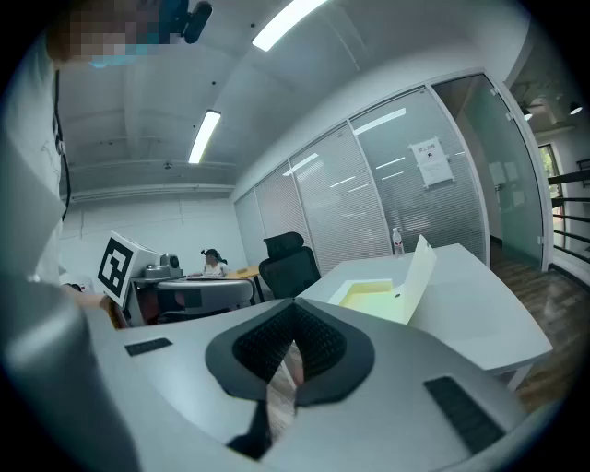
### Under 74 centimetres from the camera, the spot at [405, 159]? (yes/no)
no

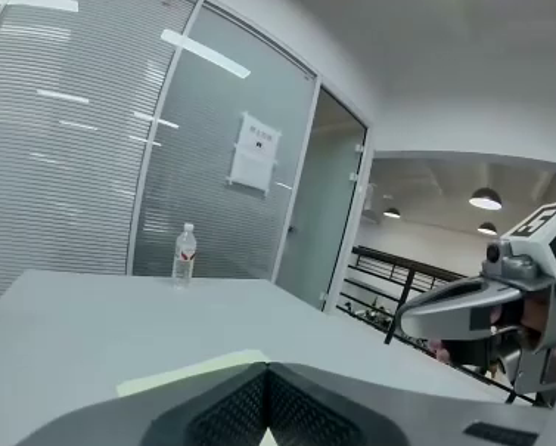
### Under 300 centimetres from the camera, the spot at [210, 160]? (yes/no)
yes

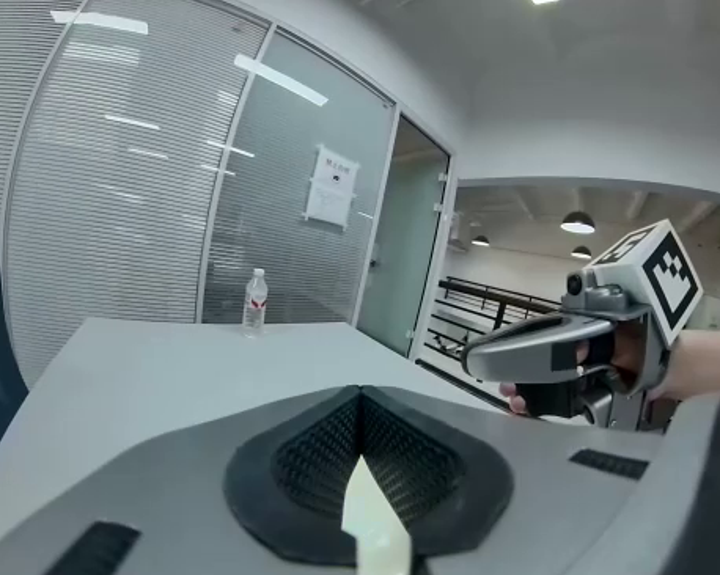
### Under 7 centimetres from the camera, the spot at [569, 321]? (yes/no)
no

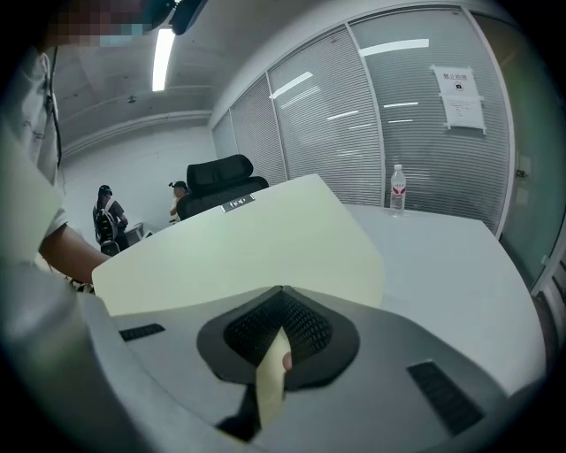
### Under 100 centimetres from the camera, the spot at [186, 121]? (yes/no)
no

